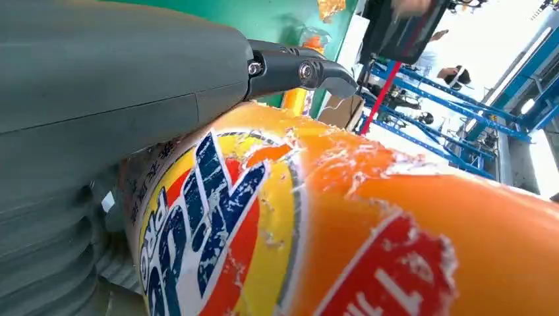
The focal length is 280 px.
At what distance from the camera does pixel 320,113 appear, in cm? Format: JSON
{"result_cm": 114.1}

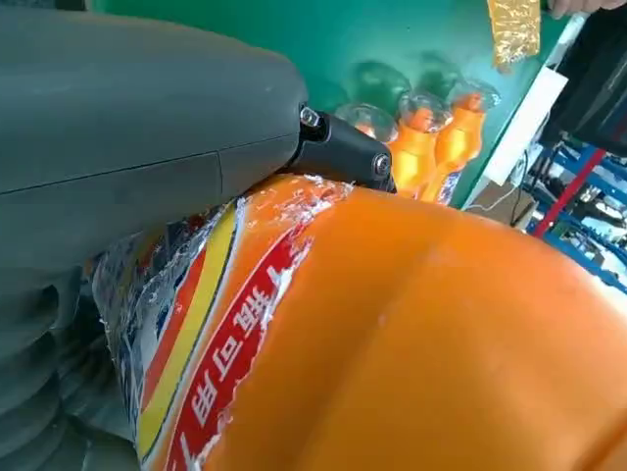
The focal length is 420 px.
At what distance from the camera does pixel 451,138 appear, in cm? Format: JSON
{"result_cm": 55.2}

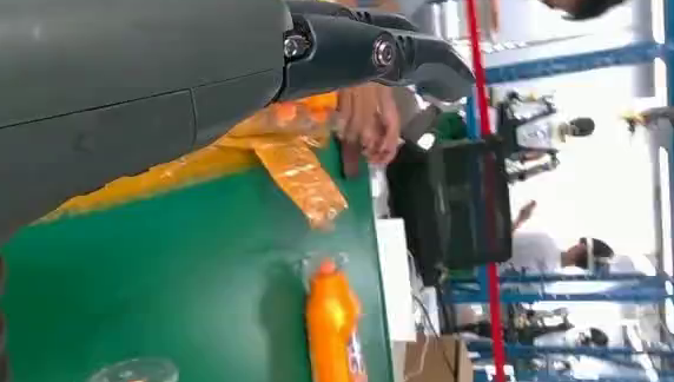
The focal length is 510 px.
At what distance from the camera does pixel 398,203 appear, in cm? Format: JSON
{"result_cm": 116.1}

